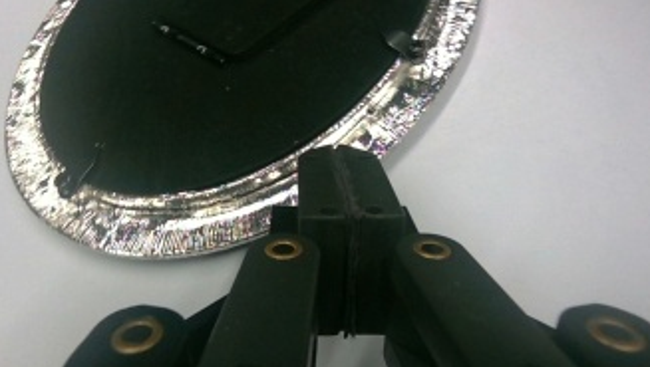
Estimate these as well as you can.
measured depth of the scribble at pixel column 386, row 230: scribble not found
Euclidean distance pixel column 487, row 143 to the foil tray at pixel column 173, row 227: 0.087 metres
